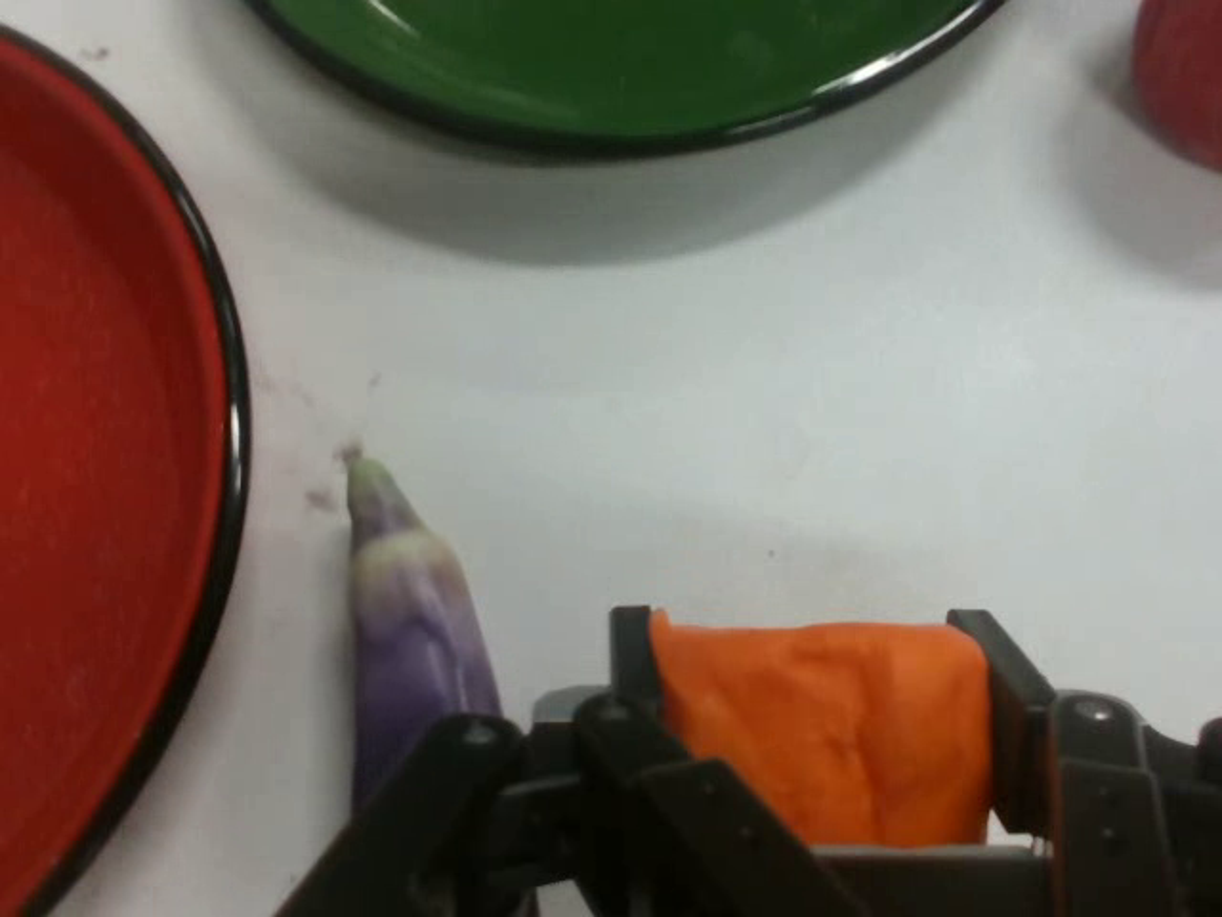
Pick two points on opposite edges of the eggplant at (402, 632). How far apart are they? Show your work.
Physical size ≈ 2.4 cm
Edge pixels: (355, 633), (479, 631)
Size in pixels = √((479 − 355)² + (633 − 631)²) = 124 px
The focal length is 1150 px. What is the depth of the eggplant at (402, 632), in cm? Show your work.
Depth = focal length × physical size / size in pixels = 1150 × 2.4 / 124 = 22.3 cm
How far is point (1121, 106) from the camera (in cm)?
27.0
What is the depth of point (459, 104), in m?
0.26
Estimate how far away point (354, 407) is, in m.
0.26
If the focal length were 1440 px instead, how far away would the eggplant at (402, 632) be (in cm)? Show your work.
Depth = focal length × physical size / size in pixels = 1440 × 2.4 / 124 = 27.9 cm
